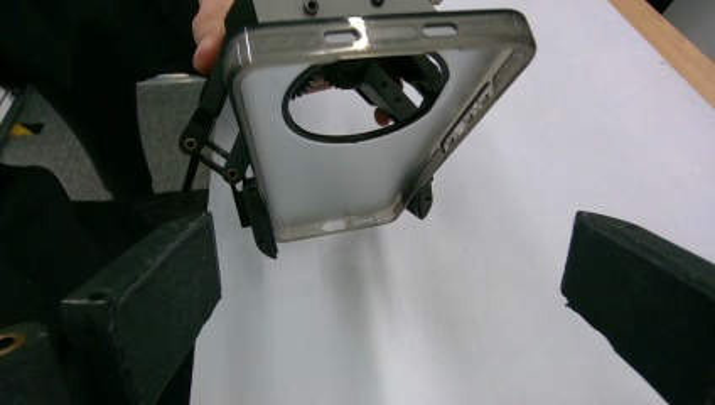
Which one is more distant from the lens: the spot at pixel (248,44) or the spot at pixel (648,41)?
spot at pixel (648,41)
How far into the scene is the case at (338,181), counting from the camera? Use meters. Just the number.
0.174
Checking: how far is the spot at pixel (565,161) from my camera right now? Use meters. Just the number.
0.328
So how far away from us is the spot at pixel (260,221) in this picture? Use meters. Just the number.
0.184
